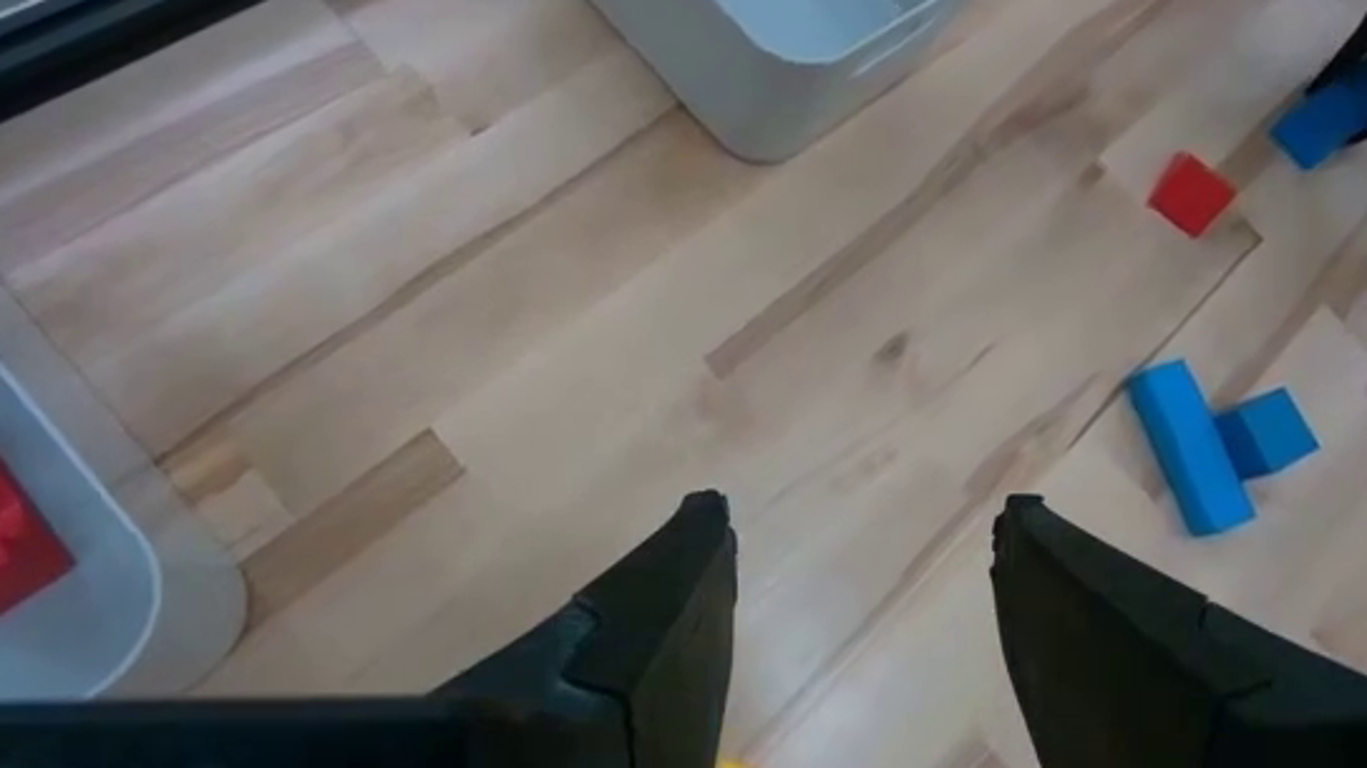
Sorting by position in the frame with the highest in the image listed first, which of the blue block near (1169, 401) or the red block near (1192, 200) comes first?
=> The red block
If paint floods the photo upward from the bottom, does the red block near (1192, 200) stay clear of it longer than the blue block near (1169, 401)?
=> Yes
